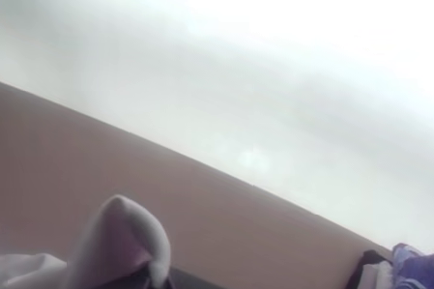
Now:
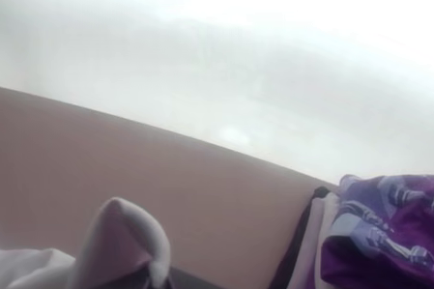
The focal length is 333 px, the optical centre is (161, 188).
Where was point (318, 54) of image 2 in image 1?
[382, 109]
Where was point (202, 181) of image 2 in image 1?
[253, 232]
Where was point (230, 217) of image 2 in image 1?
[279, 275]
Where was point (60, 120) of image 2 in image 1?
[103, 144]
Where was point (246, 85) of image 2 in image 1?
[304, 131]
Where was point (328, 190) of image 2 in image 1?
[380, 257]
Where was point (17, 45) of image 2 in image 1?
[61, 54]
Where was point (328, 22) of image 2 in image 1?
[398, 78]
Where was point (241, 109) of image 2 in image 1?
[293, 154]
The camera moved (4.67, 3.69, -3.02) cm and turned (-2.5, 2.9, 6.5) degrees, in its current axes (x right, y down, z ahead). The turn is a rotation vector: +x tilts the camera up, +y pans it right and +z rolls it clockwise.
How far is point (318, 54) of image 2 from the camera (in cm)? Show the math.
Match in image 1: (382, 109)
Lens distortion: too large to triangulate
Depth: about 43.4 cm
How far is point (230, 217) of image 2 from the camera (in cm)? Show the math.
Match in image 1: (279, 275)
Lens distortion: too large to triangulate
Depth: about 42.9 cm
